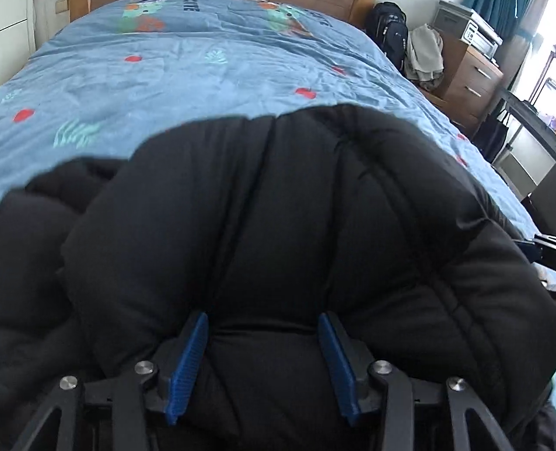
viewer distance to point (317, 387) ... 8.8cm
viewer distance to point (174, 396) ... 6.0cm
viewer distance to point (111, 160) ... 16.9cm
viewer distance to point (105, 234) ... 9.4cm
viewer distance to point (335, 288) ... 11.1cm
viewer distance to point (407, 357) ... 8.7cm
